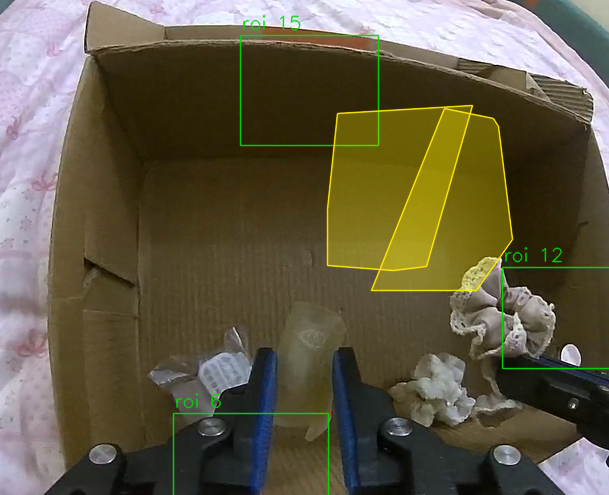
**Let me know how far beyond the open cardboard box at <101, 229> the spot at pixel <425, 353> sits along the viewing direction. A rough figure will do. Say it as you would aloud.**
eight centimetres

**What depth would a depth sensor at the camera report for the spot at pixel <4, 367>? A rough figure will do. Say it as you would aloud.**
sixteen centimetres

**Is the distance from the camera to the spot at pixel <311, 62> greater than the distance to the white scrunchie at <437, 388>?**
no

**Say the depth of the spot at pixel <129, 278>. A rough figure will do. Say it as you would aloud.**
eighteen centimetres

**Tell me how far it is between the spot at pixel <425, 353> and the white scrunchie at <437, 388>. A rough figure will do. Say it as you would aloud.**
five centimetres

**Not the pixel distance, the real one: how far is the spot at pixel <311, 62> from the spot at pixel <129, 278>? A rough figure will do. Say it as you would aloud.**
fourteen centimetres

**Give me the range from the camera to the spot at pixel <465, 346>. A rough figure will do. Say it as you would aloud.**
twenty-three centimetres

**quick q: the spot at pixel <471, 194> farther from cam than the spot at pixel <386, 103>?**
yes

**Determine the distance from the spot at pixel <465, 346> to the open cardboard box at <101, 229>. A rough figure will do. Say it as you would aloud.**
twenty-three centimetres

